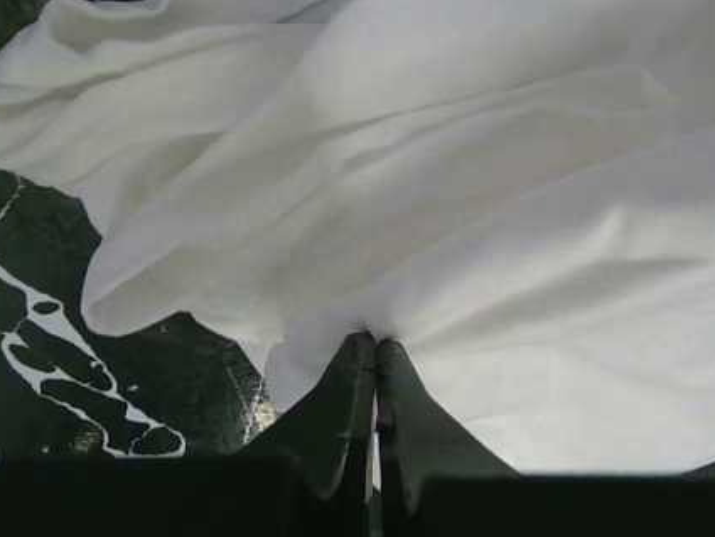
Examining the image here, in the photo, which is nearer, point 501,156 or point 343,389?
point 343,389

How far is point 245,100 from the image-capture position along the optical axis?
0.153 metres

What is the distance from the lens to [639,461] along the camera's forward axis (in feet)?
0.640

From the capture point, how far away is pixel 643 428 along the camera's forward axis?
0.611ft

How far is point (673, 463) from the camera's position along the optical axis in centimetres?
19.7

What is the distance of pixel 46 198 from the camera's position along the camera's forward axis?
0.576 feet

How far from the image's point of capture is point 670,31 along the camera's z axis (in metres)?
0.155

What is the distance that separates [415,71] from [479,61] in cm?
1.5

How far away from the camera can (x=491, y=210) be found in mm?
151

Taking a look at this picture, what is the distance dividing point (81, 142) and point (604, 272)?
0.124 metres

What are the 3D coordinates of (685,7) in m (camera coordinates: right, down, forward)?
(0.079, -0.062, 0.153)

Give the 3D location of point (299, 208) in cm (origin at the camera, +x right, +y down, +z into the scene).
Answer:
(-1.4, -1.4, 15.7)

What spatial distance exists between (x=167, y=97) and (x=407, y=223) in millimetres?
62

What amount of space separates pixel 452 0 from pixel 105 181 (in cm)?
9.1

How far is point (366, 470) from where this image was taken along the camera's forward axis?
79 millimetres

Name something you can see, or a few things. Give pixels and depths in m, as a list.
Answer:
- cloth (520, 166): 0.154 m

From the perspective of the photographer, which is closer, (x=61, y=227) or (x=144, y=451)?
(x=61, y=227)
